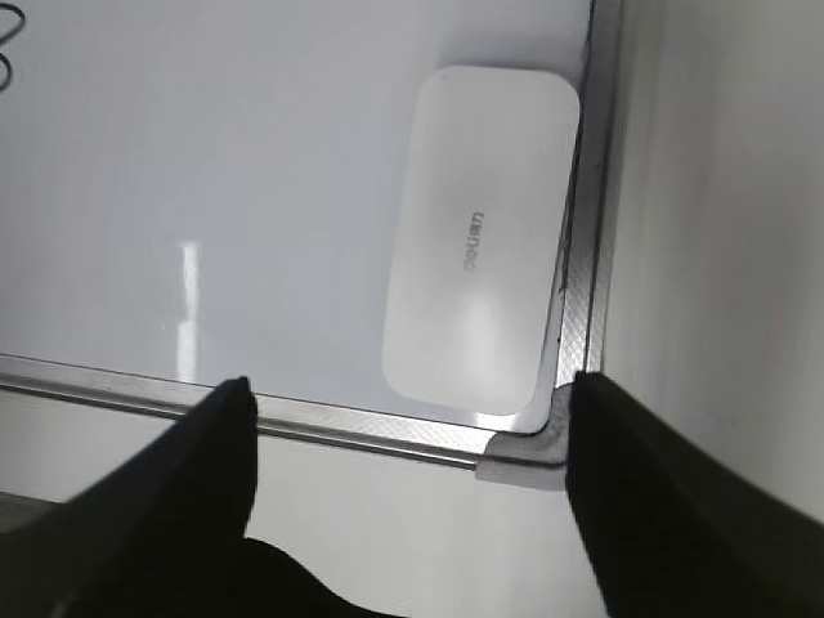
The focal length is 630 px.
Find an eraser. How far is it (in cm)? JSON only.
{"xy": [479, 249], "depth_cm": 24.5}
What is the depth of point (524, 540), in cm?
28.3
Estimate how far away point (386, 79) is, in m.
0.286
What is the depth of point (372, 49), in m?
0.287
